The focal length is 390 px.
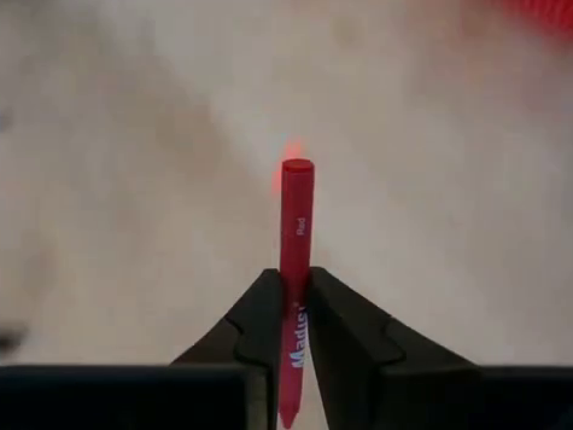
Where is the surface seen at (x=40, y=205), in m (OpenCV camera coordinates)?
(-0.173, -0.006, 0.259)

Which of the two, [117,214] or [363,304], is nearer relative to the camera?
[363,304]

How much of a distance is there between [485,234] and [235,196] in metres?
0.141

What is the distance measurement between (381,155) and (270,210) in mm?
75

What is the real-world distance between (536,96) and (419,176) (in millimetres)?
87

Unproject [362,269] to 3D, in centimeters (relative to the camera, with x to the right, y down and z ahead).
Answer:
(4.0, 3.0, 21.5)

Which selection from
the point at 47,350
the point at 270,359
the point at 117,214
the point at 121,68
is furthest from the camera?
the point at 121,68

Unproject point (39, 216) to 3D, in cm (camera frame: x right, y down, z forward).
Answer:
(-17.1, 0.1, 25.6)

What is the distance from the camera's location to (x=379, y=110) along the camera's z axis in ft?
0.833

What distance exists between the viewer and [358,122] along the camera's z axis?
0.252 metres

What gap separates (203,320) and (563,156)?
0.219 metres

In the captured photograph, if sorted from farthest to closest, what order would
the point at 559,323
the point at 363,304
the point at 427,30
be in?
the point at 427,30 > the point at 559,323 > the point at 363,304

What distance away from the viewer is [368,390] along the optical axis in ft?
0.206

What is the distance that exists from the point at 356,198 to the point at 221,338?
0.177m

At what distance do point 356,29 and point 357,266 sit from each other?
17.4cm

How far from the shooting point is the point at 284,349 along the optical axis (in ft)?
0.346

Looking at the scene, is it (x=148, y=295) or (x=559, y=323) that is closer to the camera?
(x=559, y=323)

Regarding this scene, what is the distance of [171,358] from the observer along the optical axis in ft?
0.683

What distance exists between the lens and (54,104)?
29.6 cm

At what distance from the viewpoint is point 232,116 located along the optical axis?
0.267 meters

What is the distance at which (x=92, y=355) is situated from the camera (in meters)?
0.214

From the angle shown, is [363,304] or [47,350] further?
[47,350]

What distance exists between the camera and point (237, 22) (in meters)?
0.303
